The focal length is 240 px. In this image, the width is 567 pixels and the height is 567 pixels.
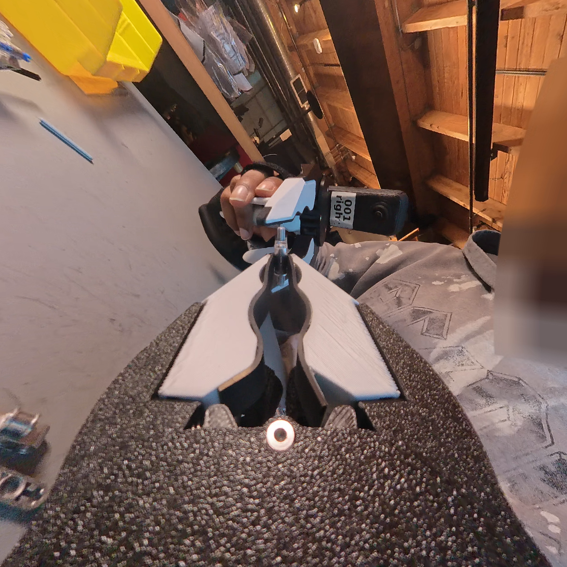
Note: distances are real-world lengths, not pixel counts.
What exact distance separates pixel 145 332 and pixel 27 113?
20.5 cm

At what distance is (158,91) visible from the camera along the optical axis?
0.536m

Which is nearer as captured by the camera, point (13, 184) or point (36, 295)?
point (36, 295)

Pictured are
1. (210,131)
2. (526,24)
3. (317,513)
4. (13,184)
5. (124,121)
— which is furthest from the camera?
(526,24)

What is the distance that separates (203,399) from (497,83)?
13.999 ft

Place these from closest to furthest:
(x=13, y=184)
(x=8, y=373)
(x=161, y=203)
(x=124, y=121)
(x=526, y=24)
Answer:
(x=8, y=373) < (x=13, y=184) < (x=161, y=203) < (x=124, y=121) < (x=526, y=24)

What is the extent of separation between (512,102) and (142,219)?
419.4cm

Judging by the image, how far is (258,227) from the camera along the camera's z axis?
260 mm

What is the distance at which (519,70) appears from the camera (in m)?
2.398

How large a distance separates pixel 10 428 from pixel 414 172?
5.291 metres

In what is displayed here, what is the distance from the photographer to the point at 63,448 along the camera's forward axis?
0.102m

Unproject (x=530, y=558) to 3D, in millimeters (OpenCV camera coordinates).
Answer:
(41, 46, 40)

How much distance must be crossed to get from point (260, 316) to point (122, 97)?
0.511 meters

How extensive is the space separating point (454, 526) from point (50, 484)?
134 millimetres

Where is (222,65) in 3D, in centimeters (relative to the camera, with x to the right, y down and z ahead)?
(-13.7, -49.3, 54.2)

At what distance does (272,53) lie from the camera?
16.318 ft

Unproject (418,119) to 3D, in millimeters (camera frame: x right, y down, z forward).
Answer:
(2151, -2614, 3790)

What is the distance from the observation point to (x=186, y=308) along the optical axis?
226mm

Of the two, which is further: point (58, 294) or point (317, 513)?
point (58, 294)

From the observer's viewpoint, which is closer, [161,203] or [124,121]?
[161,203]

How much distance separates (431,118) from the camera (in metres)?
3.623

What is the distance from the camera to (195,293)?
255 mm

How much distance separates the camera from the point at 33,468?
92 millimetres
